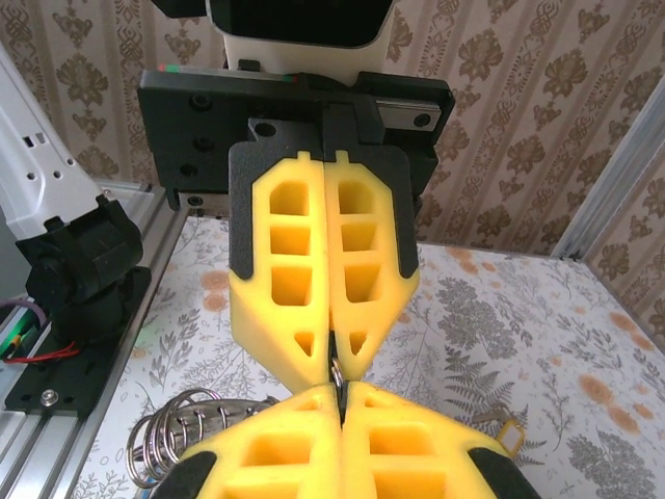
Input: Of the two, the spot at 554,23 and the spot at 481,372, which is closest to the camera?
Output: the spot at 481,372
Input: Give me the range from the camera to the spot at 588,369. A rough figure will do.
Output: approximately 52 cm
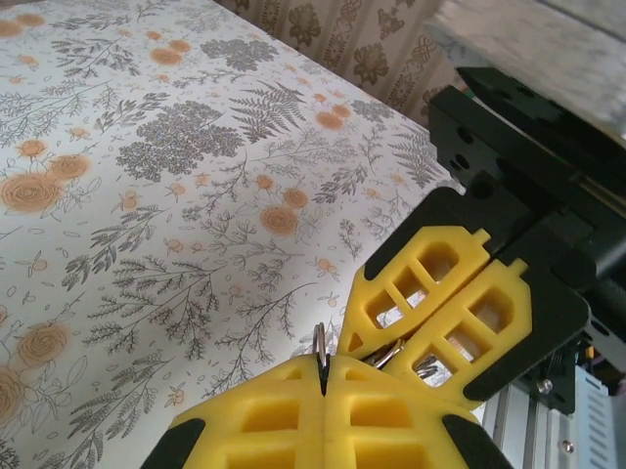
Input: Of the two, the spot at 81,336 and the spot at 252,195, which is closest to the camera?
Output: the spot at 81,336
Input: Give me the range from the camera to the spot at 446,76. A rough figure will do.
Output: approximately 61 cm
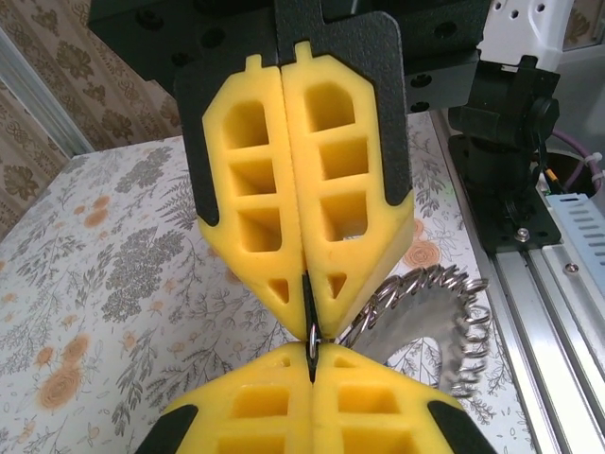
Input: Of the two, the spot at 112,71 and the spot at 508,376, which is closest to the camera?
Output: the spot at 508,376
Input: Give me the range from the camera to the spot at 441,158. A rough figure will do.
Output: approximately 49 cm
